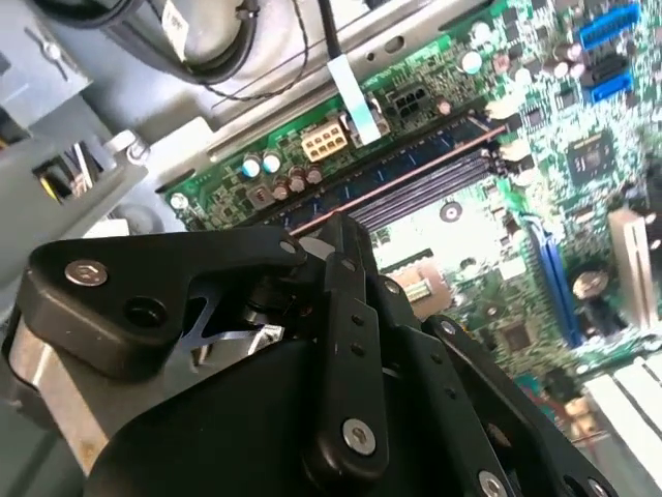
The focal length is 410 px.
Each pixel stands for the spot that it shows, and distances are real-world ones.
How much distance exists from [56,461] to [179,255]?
0.187 m

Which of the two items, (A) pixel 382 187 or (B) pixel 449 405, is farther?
(A) pixel 382 187

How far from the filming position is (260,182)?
199mm

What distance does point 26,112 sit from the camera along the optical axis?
0.140 metres

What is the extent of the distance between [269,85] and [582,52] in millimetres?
137

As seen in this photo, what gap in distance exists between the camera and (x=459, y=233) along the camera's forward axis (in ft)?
0.725

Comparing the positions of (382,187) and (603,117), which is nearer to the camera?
(382,187)

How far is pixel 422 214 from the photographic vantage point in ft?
0.703

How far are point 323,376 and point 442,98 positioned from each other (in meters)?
0.149

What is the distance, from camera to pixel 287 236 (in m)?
0.116

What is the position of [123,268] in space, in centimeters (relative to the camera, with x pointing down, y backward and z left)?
(0.4, -7.5, 3.8)

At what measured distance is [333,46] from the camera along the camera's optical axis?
161mm

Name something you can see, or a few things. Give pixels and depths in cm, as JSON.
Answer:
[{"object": "ram", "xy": [413, 172], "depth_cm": 16.6}]

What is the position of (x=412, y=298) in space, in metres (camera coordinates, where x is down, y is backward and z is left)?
(0.030, -0.240, -0.048)

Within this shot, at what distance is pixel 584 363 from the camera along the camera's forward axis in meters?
0.275

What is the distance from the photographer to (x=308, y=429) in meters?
0.064

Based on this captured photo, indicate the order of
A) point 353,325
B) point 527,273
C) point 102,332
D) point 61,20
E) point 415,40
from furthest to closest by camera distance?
point 527,273, point 415,40, point 61,20, point 353,325, point 102,332

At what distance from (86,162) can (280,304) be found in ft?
0.452
